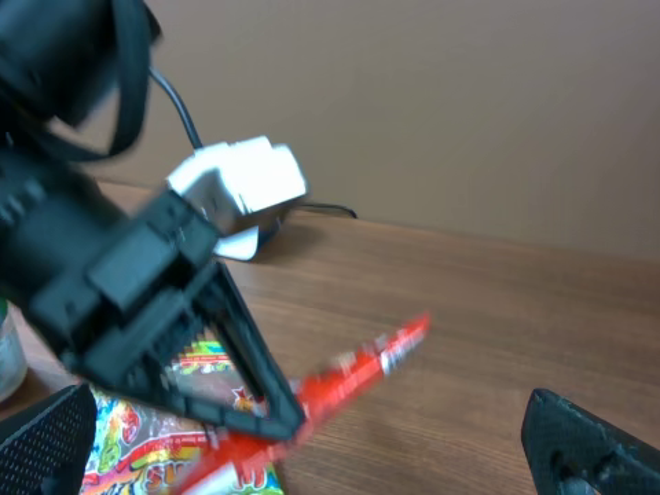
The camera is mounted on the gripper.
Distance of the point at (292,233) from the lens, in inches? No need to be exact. It's about 23 in away.
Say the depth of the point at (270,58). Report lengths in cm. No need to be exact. Approximately 56 cm.
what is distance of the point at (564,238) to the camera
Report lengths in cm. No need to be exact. Somewhere near 59 cm.
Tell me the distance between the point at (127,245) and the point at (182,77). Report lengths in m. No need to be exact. Around 0.53 m, point to point.
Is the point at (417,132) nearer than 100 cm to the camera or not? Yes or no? Yes.
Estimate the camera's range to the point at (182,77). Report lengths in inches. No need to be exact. Roughly 24 in from the viewpoint.
